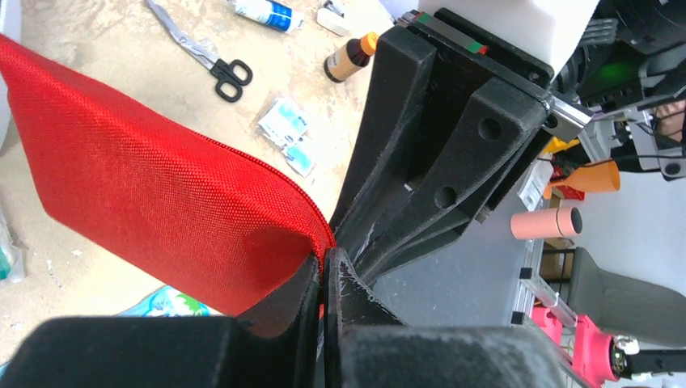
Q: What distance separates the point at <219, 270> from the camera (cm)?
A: Approximately 16.9 centimetres.
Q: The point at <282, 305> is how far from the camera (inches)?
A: It's 3.4 inches away.
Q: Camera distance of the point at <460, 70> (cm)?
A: Around 12.5 centimetres.
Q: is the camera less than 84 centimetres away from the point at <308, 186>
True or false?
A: True.
